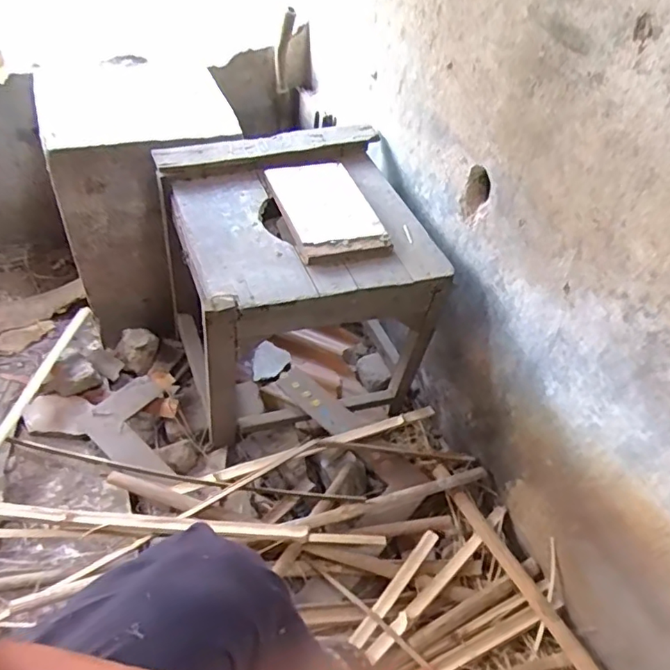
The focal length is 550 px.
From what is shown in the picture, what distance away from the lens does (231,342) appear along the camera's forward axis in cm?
88.8

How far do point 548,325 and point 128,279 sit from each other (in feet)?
2.855

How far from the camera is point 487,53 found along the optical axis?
0.838m

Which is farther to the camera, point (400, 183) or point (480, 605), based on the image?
point (400, 183)

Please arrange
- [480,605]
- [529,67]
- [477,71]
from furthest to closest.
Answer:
[480,605] > [477,71] > [529,67]

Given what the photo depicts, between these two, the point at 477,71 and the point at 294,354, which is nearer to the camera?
the point at 477,71

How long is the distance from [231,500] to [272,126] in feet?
3.100

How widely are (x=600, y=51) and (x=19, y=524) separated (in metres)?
1.101

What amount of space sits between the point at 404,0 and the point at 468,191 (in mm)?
397

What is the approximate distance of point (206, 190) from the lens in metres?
1.017

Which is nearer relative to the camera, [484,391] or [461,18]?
[461,18]

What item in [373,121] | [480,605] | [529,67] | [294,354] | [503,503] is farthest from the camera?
[294,354]

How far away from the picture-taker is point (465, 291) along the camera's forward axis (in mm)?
1010

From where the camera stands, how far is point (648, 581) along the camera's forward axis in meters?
0.791

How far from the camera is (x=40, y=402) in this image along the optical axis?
112.5 cm

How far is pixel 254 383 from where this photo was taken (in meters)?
1.237

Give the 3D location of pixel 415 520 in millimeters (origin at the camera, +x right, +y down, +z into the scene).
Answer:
(150, 343, 1026)

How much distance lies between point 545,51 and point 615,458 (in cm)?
56.2

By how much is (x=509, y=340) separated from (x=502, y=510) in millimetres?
353

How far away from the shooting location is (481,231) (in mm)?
933

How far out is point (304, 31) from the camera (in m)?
1.381

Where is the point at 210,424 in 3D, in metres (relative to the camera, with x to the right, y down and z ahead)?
(-0.256, 0.184, 1.138)

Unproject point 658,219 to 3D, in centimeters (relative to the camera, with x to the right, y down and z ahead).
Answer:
(37.3, -13.3, 63.9)
